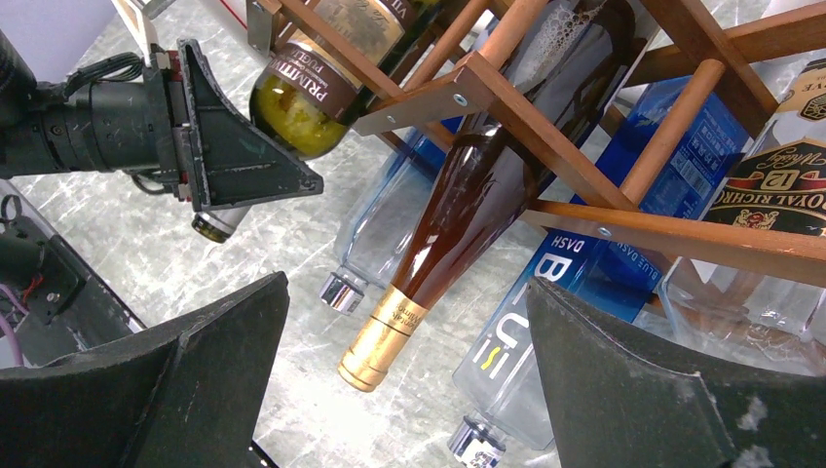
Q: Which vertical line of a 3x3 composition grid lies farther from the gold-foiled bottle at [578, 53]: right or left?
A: left
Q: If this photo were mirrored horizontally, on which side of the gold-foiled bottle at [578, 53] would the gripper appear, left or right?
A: right
